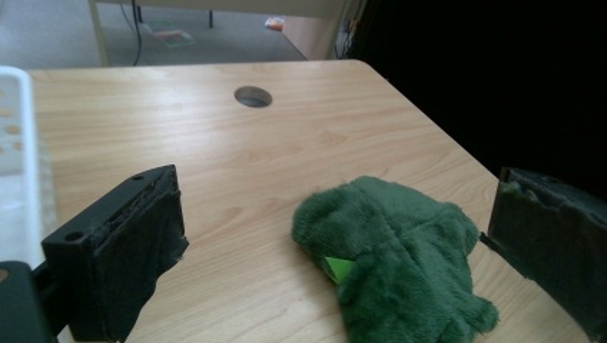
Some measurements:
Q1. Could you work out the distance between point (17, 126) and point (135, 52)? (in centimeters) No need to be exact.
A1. 164cm

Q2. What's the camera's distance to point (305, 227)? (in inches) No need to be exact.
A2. 10in from the camera.

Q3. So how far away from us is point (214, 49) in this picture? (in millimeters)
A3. Looks like 1841mm.

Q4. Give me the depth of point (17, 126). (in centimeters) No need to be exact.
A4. About 23cm.

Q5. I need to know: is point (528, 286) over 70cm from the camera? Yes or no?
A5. no

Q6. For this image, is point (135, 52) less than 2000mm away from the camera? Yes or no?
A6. yes

